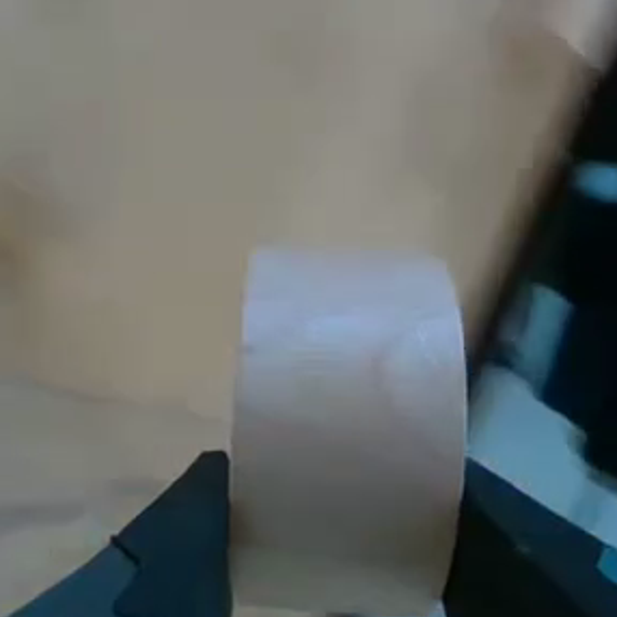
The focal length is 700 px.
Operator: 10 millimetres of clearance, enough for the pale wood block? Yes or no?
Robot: no
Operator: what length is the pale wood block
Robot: 52 millimetres
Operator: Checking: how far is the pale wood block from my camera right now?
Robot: 91 millimetres
